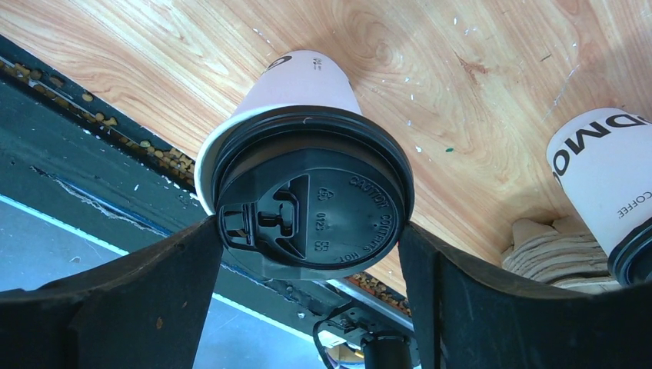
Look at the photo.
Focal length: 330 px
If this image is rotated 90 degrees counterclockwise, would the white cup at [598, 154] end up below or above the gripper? above
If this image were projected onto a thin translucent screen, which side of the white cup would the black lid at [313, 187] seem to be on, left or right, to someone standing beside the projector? left
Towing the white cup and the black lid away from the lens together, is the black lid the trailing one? yes
